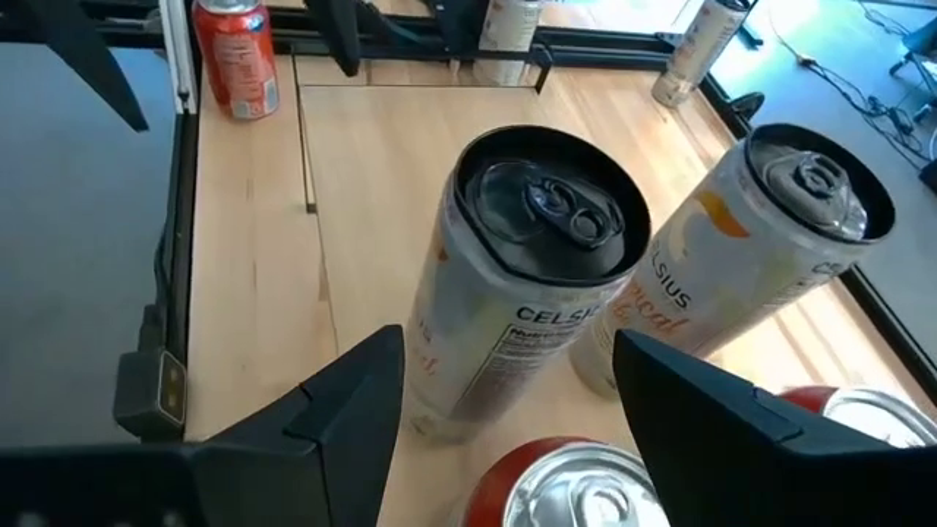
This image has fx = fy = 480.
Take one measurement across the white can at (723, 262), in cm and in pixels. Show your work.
True size ≈ 16.0 cm
Endpoints: (582, 379), (852, 156)
Apparent size = √((852 - 582)² + (379 - 156)²) = 350 px
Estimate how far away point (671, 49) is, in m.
0.799
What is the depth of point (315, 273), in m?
0.434
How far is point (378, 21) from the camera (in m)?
0.586
